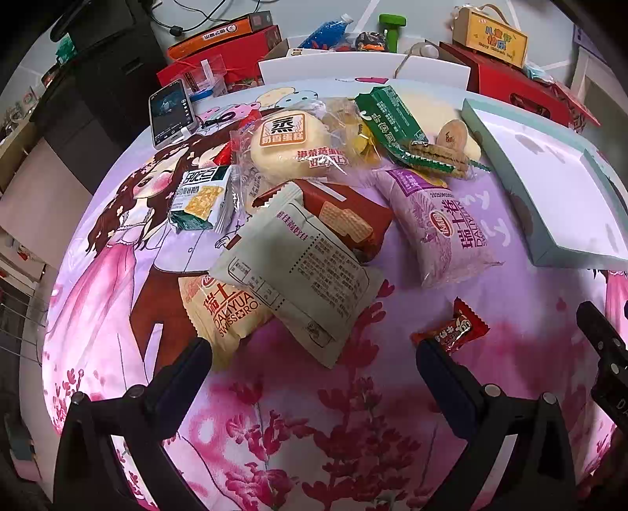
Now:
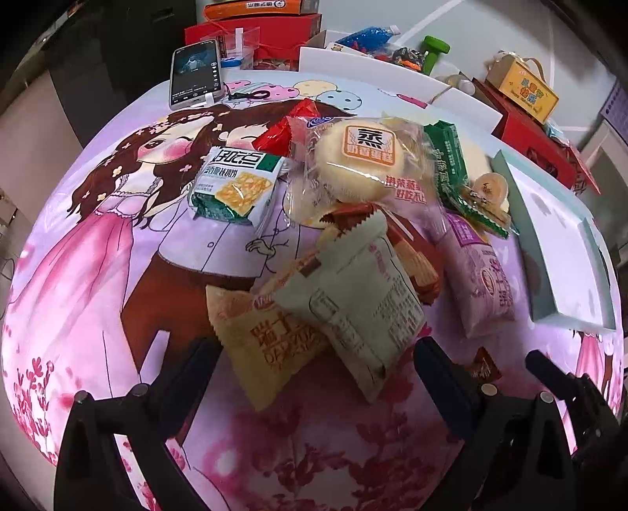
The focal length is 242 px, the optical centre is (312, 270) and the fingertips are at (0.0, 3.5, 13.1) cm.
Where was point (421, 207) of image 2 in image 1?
[349, 169]
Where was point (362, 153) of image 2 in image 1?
[275, 140]
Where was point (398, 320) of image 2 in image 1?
[326, 276]
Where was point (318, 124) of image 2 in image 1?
[246, 128]
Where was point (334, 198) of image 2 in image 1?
[273, 185]
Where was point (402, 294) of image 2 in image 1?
[327, 250]
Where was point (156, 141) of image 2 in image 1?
[146, 179]
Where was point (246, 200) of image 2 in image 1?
[207, 207]
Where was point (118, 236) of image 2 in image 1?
[124, 260]
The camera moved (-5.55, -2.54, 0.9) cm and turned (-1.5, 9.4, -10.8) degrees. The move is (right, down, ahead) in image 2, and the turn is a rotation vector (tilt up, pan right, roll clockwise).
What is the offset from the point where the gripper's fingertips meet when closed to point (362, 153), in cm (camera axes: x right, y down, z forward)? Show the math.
Match in image 1: (275, 140)
Lens distortion: large, but it mostly cancels out here
Without the rotation = (275, 140) rotated by (1.5, -9.4, 10.8) degrees = (260, 119)
Shift in x = 260 - 362 = -102 px
Pixels from centre = 260 - 312 = -52 px
Depth = (focal length * move right - pixels from centre * move ahead) / shift = (242 * (-5.55) - (-52) * 0.9) / (-102) = (-1343.1 - (-46.8)) / (-102) = -1296.3 / (-102) = 12.7 cm
Right of the camera ≈ 2.9 cm
Down from the camera ≈ -6.9 cm
Offset = (right, down, depth) - fingertips = (2.9, -6.9, 12.7) - (0.0, 3.5, 13.1) = (2.9, -10.4, -0.4) cm
Between the fingers? no
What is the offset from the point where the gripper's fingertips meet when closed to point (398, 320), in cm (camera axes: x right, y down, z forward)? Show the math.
Match in image 1: (326, 276)
Lens distortion: small
Without the rotation = (326, 276) rotated by (1.5, -9.4, 10.8) degrees = (286, 268)
Shift in x = 286 - 398 = -112 px
Pixels from centre = 286 - 312 = -26 px
Depth = (focal length * move right - pixels from centre * move ahead) / shift = (242 * (-5.55) - (-26) * 0.9) / (-112) = (-1343.1 - (-23.4)) / (-112) = -1319.7 / (-112) = 11.8 cm
Right of the camera ≈ 4.4 cm
Down from the camera ≈ 2.6 cm
Offset = (right, down, depth) - fingertips = (4.4, 2.6, 11.8) - (0.0, 3.5, 13.1) = (4.4, -0.9, -1.3) cm
Between the fingers? maybe
